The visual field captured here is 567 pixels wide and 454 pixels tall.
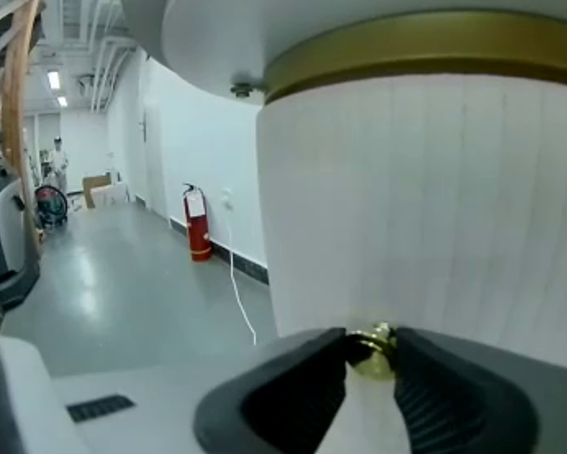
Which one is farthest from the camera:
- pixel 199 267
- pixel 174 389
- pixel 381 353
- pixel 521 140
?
pixel 199 267

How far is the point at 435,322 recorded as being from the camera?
0.099m

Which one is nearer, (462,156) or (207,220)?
(462,156)

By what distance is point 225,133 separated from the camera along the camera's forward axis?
4.195 ft

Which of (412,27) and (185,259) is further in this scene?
(185,259)

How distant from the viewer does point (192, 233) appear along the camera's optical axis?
5.112 ft

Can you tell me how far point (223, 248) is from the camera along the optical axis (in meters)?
1.553

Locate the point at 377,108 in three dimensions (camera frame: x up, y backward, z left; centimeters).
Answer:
(5.0, -9.1, -3.7)

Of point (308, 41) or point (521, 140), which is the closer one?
point (521, 140)

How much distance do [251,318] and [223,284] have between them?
1.144ft

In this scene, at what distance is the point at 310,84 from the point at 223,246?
1.495 metres

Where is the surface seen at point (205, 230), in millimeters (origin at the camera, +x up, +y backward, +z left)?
(-22, -1597, 479)

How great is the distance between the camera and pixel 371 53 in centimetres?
8.7

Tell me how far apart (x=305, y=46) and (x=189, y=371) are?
0.945 metres

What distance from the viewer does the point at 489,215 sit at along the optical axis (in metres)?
0.064

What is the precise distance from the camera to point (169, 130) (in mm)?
1969

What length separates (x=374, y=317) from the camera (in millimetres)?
112

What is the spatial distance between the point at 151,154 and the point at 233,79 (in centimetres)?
275.0

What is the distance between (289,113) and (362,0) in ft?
0.219

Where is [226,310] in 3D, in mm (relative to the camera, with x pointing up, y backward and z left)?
(-353, -1094, 251)

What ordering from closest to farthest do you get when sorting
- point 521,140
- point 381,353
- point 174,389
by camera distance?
point 521,140 → point 381,353 → point 174,389

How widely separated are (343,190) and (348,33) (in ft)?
0.242

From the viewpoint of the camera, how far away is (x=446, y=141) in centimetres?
7.7
